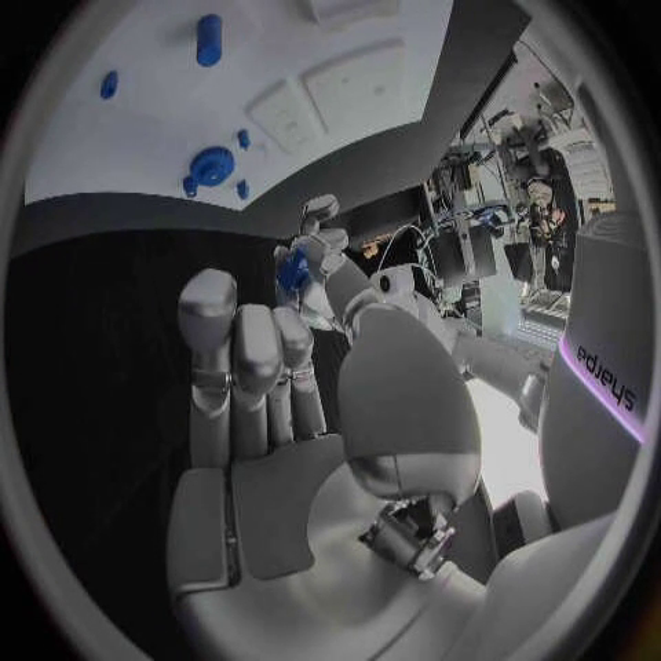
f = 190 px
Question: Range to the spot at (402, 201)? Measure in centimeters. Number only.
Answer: 115.2

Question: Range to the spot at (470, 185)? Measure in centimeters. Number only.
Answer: 88.2

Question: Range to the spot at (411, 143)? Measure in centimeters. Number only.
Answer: 28.6

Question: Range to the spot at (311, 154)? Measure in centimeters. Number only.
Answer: 25.9

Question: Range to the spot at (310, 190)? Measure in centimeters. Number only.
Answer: 40.0

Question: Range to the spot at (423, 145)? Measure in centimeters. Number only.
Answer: 29.3

